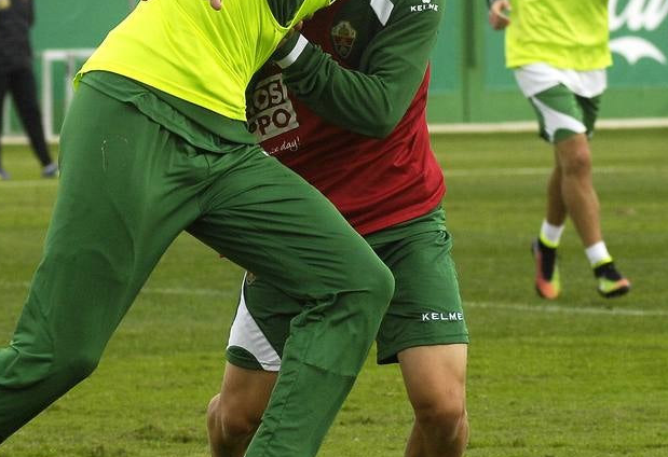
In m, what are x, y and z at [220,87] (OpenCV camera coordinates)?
(-0.26, -0.32, 4.83)

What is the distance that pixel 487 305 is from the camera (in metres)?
10.9

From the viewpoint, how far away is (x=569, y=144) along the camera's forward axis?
1108 cm

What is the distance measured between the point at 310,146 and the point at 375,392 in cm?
320

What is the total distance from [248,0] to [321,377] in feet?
2.90

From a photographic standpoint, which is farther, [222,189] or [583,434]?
[583,434]

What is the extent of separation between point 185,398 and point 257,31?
3609 millimetres

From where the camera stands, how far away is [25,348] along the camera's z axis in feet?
15.7

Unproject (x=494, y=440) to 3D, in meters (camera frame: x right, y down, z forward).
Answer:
(0.56, 0.73, 7.28)

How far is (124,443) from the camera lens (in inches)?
289

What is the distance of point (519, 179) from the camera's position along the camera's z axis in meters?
19.5

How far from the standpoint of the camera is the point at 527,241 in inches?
557

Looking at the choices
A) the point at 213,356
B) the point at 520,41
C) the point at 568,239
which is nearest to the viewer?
the point at 213,356

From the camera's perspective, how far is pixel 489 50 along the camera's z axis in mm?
28434

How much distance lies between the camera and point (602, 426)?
7501 millimetres

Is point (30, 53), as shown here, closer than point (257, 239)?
No

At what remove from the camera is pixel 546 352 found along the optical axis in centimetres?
929

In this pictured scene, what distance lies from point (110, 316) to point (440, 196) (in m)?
1.11

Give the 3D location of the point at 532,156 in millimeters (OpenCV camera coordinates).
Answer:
(2168, -783, 22830)

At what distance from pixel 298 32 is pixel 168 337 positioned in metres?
5.06

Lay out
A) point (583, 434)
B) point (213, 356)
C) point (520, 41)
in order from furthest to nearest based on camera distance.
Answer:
point (520, 41)
point (213, 356)
point (583, 434)

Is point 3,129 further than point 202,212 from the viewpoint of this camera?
Yes

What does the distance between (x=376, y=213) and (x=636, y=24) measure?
24162 mm
